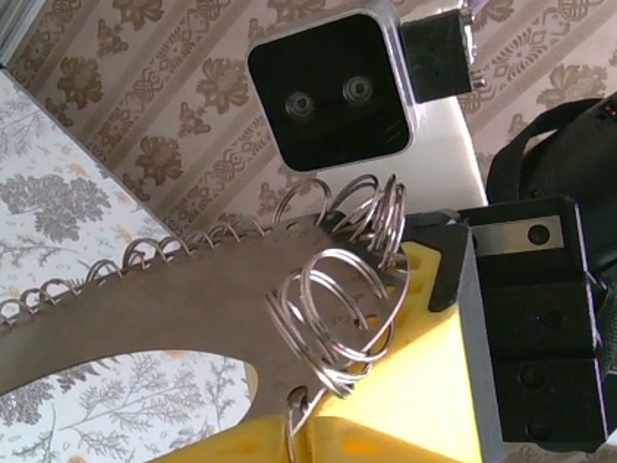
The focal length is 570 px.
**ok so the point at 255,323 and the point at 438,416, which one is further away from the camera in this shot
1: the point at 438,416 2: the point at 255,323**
2

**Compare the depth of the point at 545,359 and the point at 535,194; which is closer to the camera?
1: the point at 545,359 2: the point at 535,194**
1

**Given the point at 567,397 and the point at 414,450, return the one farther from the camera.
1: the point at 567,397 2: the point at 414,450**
1

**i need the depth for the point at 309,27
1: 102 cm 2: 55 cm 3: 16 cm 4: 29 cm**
3

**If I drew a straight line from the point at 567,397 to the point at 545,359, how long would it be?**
1 cm.

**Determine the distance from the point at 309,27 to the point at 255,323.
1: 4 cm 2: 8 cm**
2

